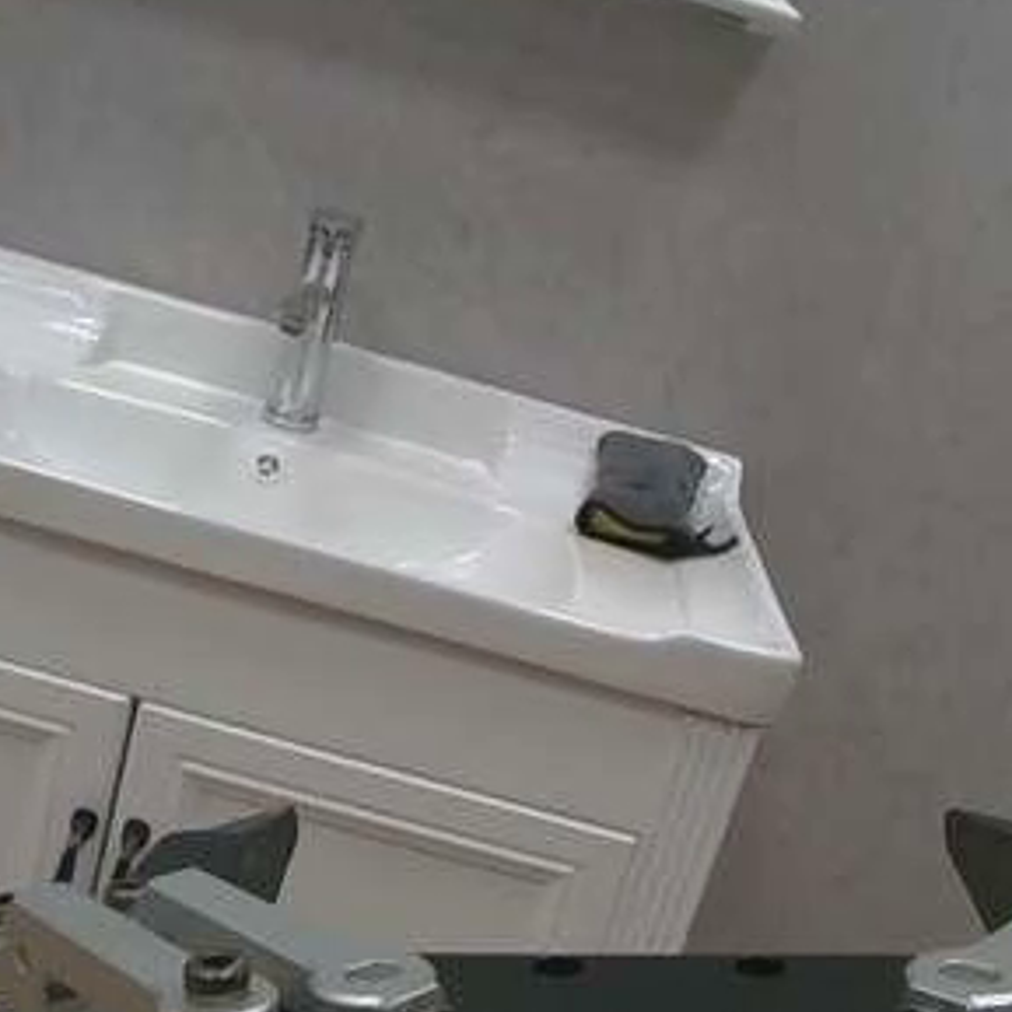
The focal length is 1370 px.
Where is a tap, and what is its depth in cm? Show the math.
Pixel: (313, 309)
Edges: (284, 428), (333, 213)
Size in the image = sqrt((333 - 284)^2 + (428 - 213)^2) = 221 px
Physical size ≈ 18.7 cm
Distance from the camera = focal length * physical size / size in the image = 1370 * 18.7 / 221 = 115.9 cm
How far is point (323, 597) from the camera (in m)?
0.797
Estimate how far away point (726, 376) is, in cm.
122.6
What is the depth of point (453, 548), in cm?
110.9
